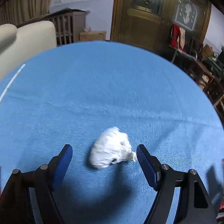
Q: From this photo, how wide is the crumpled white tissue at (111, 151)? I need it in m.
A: Roughly 0.052 m.
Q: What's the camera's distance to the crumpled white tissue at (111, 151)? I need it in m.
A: Roughly 0.123 m.
